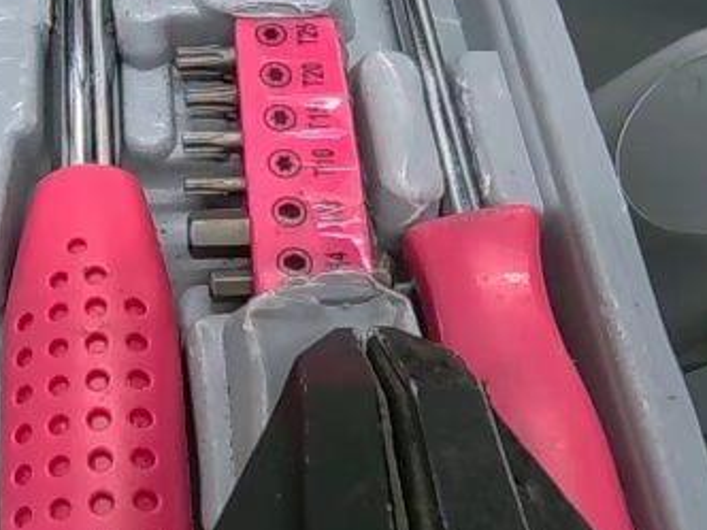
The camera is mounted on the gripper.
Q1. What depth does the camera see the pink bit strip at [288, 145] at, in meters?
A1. 0.111 m

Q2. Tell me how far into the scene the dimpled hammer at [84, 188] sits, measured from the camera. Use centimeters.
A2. 10.3 cm

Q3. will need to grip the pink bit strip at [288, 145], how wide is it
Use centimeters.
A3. 1.5 cm

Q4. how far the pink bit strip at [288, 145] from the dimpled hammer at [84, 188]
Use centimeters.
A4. 2.7 cm

